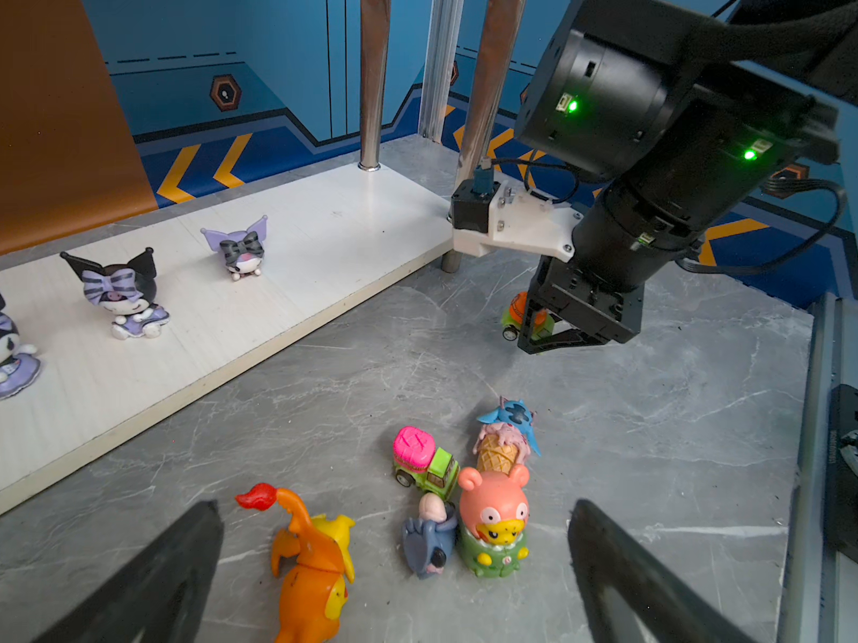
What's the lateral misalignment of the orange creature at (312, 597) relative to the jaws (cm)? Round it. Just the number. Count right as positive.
-4

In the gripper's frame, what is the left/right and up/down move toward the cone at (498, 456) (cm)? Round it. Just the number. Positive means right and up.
(8, -12)

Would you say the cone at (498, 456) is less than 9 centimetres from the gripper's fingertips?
No

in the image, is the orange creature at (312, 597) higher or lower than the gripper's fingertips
Lower

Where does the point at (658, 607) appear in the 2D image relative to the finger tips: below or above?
Below

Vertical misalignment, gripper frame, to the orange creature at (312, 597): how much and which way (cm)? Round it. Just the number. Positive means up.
-12

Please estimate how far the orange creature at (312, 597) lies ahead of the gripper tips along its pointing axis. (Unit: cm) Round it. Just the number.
5

